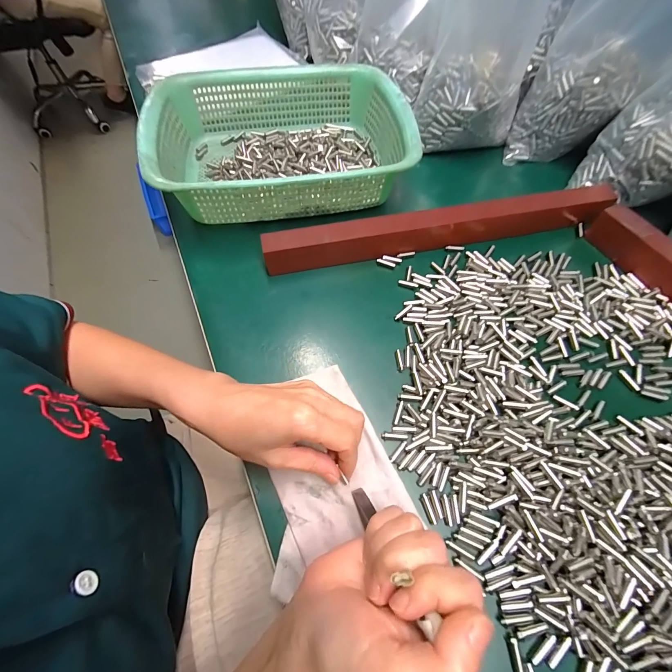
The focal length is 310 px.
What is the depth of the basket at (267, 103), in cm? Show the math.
Edges: (137, 152), (420, 135)
True size ≈ 34.4 cm
Size in pixels = sqrt((420 - 137)^2 + (152 - 135)^2) = 284 px
Depth = focal length * true size / size in pixels = 310 * 34.4 / 284 = 37.5 cm
